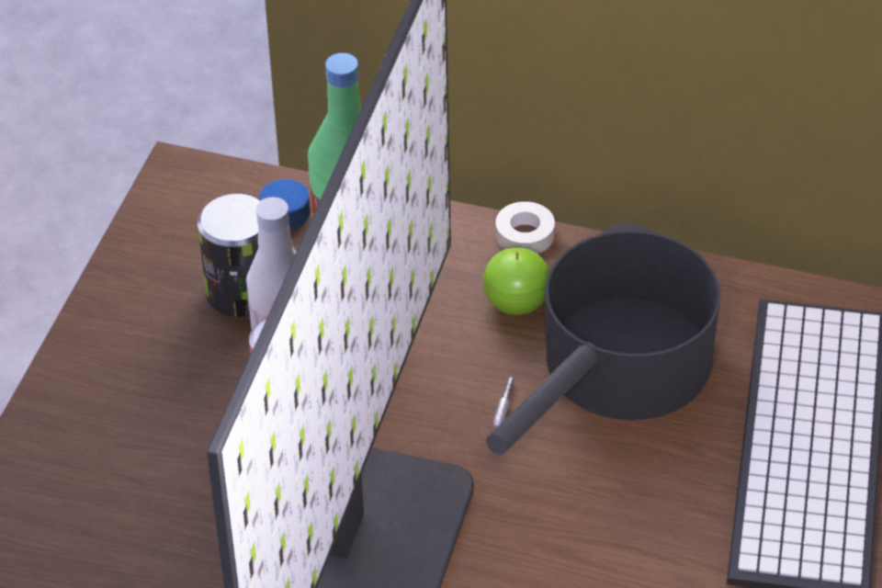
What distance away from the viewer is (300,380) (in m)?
1.972

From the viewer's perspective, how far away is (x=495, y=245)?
259.7 centimetres

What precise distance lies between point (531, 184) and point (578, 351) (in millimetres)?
766

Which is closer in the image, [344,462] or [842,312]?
[344,462]

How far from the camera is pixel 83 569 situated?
2311 mm

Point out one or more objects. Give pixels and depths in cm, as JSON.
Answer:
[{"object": "keyboard", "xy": [809, 450], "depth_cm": 237.8}]

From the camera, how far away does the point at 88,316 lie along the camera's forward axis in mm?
2536

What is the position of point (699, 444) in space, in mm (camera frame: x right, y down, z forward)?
(250, 145, 2405)

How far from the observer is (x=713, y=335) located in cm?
241.2

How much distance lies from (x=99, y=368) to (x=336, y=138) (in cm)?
34.4

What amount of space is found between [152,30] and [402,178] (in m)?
2.171

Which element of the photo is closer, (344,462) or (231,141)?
(344,462)

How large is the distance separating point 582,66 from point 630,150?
134 millimetres

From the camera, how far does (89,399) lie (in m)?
2.458

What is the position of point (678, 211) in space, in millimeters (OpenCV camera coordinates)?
(292, -101, 3060)

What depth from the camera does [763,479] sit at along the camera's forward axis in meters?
2.351

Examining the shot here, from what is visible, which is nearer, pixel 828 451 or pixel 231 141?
pixel 828 451

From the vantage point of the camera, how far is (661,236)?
97.17 inches
